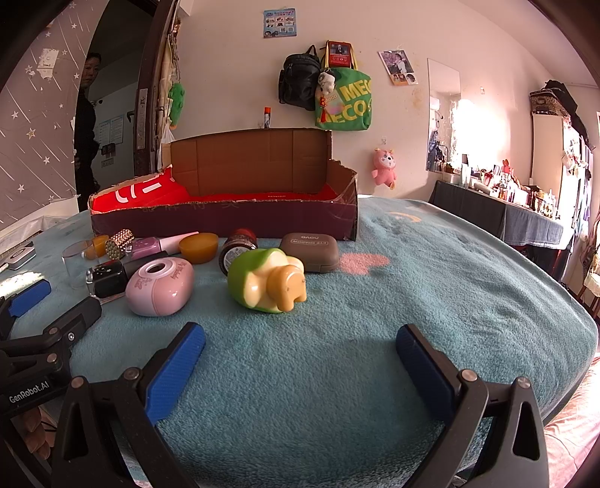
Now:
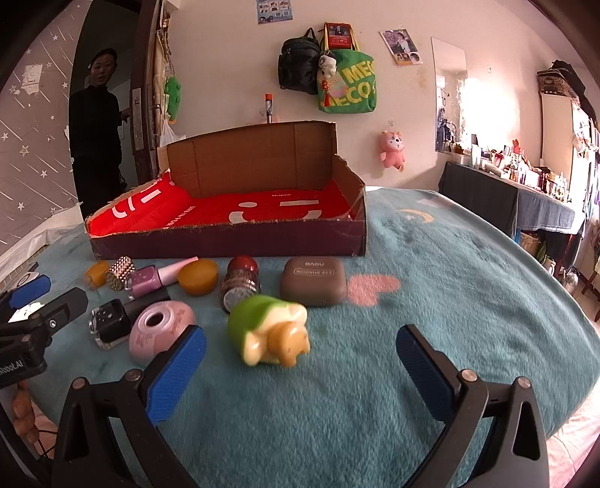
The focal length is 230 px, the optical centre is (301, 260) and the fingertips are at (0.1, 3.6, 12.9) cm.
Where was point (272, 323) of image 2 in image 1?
[272, 266]
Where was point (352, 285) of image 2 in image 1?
[344, 259]
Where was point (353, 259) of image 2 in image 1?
[344, 242]
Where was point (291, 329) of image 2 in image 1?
[290, 272]
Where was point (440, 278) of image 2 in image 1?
[426, 260]
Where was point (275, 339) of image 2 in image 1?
[274, 280]
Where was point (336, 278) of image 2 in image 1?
[330, 247]
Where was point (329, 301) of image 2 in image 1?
[323, 266]
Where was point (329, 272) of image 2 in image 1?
[324, 242]
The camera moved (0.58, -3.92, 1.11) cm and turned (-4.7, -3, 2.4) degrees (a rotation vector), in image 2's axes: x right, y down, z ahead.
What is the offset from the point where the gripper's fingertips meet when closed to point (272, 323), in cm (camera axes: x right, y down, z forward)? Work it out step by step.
Match in image 1: (272, 266)
Lens distortion: small
Corrected for the turn = (272, 266) rotated by (4.7, 3, -2.4) degrees = (284, 248)
Shift in y = 248 − 323 = -75 px
Pixels from centre = 248 − 260 = -12 px
Depth = (focal length × move down − pixels from centre × move ahead) ÷ shift = (230 × (-3.92) − (-12) × 1.11) ÷ (-75) = (-901.6 − (-13.32)) ÷ (-75) = -888.28 ÷ (-75) = 11.8 cm
Right of the camera = (x − centre x) × depth ÷ focal length = (272 − 301) × 11.8 ÷ 230 = -1.5 cm
Down from the camera = (y − centre y) × depth ÷ focal length = (323 − 260) × 11.8 ÷ 230 = 3.2 cm
From the fingertips = (right, down, depth) − fingertips = (-1.5, 3.2, 11.8) − (0.1, 3.6, 12.9) = (-1.6, -0.4, -1.1) cm
Between the fingers? yes
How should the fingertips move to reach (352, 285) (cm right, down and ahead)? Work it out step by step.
Match in image 1: (344, 259)
Lens distortion: small
Corrected for the turn = (344, 259) rotated by (4.7, 3, -2.4) degrees = (356, 238)
Shift in y = 238 − 285 = -47 px
Pixels from centre = 238 − 260 = -22 px
Depth = (focal length × move down − pixels from centre × move ahead) ÷ shift = (230 × (-3.92) − (-22) × 1.11) ÷ (-47) = (-901.6 − (-24.42)) ÷ (-47) = -877.18 ÷ (-47) = 18.7 cm
Right of the camera ≈ 4.3 cm
Down from the camera ≈ 2.0 cm
From the fingertips = (right, down, depth) − fingertips = (4.3, 2.0, 18.7) − (0.1, 3.6, 12.9) = (4.2, -1.6, 5.8) cm
Between the fingers? no
